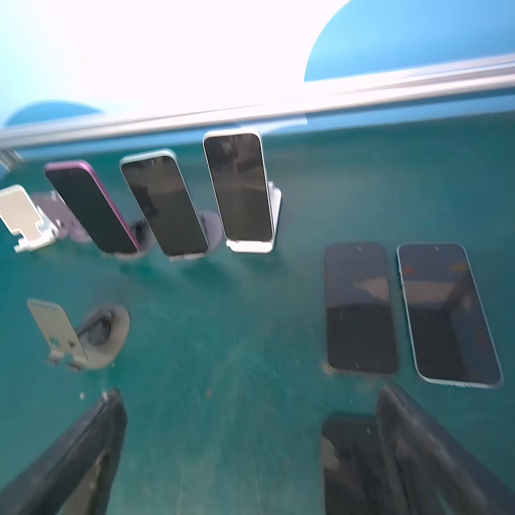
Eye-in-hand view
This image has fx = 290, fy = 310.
What does the arm have to do, in the gripper's frame, to bring its fingertips to the dark phone @ (350, 459)?
97 mm right / 197 mm down / 85 mm forward

In this wrist-cam shot, is the teal-edged phone @ (162, 203) on the left or the right side of the fingers?
left

The purple-edged phone @ (92, 207): left or right of the hand?
left

How far am I from the white phone @ (239, 187), measured at the fingertips?
roughly 287 mm

